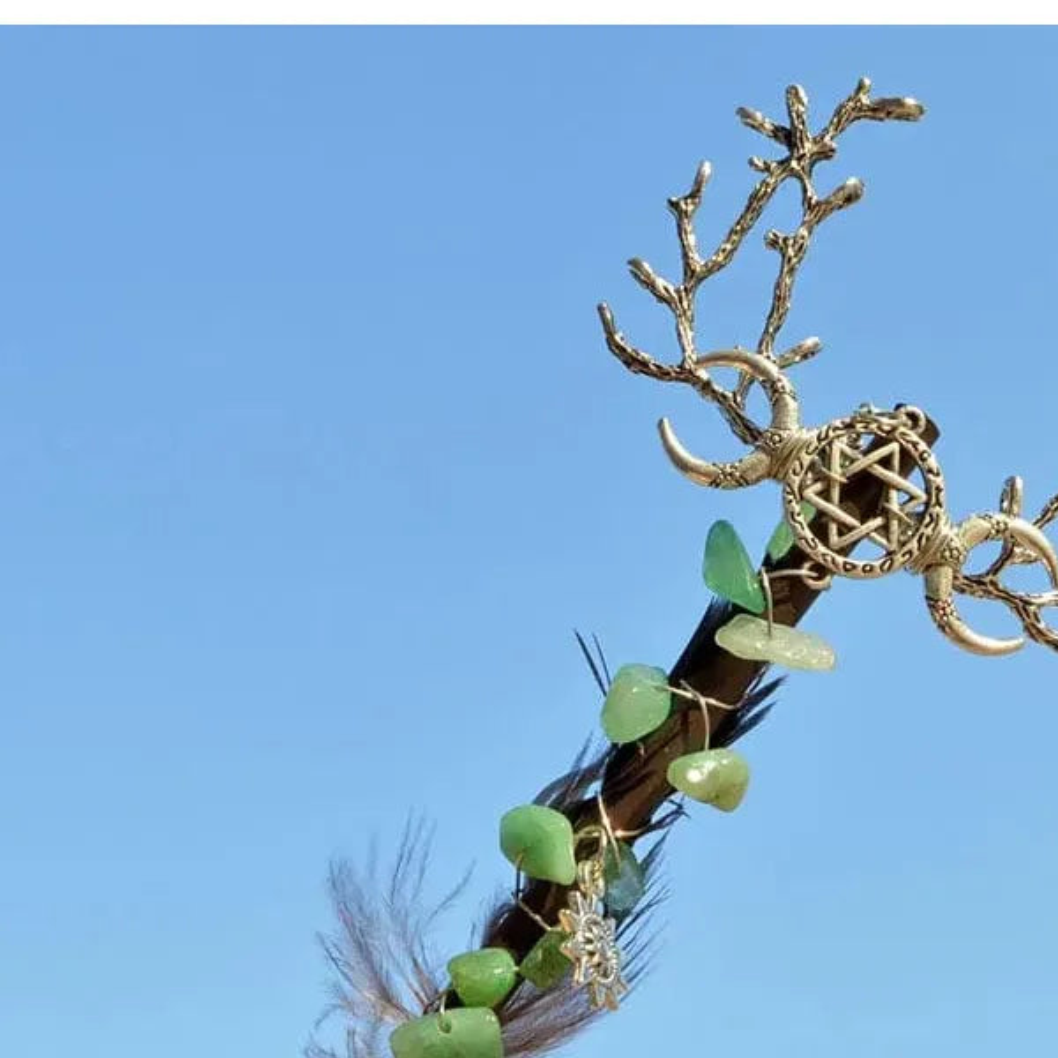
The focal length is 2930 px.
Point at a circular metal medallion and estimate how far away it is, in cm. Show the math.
Location: (849, 484)
Edges: (827, 570), (901, 420)
Span in the image = sqrt((901 - 827)**2 + (570 - 420)**2) = 167 px
Actual span ~ 1.6 cm
Depth = focal length * actual span / span in the image = 2930 * 1.6 / 167 = 28.1 cm
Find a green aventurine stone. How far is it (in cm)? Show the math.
Location: (774, 644)
Edges: (716, 632), (836, 660)
Span in the image = sqrt((836 - 716)**2 + (660 - 632)**2) = 123 px
Actual span ~ 1.2 cm
Depth = focal length * actual span / span in the image = 2930 * 1.2 / 123 = 28.6 cm
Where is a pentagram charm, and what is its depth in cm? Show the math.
Location: (841, 485)
Edges: (697, 365), (1057, 584)
Span in the image = sqrt((1057 - 697)**2 + (584 - 365)**2) = 421 px
Actual span ~ 4.1 cm
Depth = focal length * actual span / span in the image = 2930 * 4.1 / 421 = 28.5 cm
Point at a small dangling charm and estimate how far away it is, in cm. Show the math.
Location: (593, 940)
Edges: (581, 864), (605, 1007)
Span in the image = sqrt((605 - 581)**2 + (1007 - 864)**2) = 145 px
Actual span ~ 1.5 cm
Depth = focal length * actual span / span in the image = 2930 * 1.5 / 145 = 30.3 cm
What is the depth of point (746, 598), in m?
0.29
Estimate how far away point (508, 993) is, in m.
0.31
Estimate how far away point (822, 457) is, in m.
0.29
